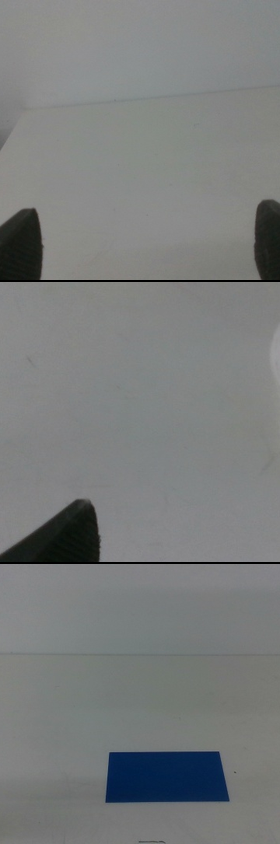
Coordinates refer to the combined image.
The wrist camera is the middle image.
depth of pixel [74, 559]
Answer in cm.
approx. 10.1 centimeters

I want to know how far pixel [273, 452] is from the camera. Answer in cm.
approx. 29.6 centimeters

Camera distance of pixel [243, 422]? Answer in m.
approx. 0.306 meters

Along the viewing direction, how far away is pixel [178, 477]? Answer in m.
approx. 0.302 meters

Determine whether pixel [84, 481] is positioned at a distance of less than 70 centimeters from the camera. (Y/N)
Y

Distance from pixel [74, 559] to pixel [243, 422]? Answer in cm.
approx. 22.7 centimeters

